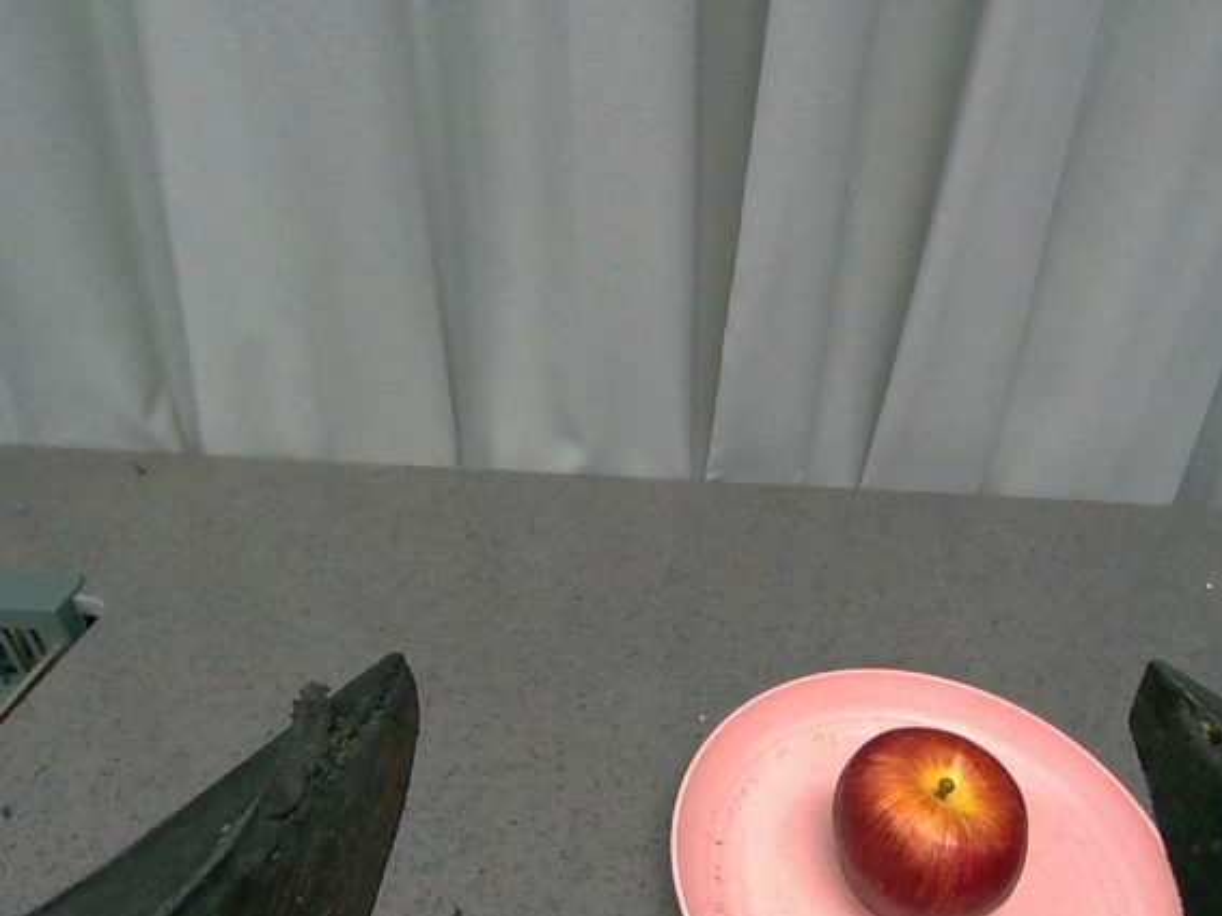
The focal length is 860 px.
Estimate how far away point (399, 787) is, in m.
0.09
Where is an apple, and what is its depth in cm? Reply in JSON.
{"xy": [932, 820], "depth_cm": 33.8}
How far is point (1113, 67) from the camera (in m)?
0.54
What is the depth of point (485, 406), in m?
0.67
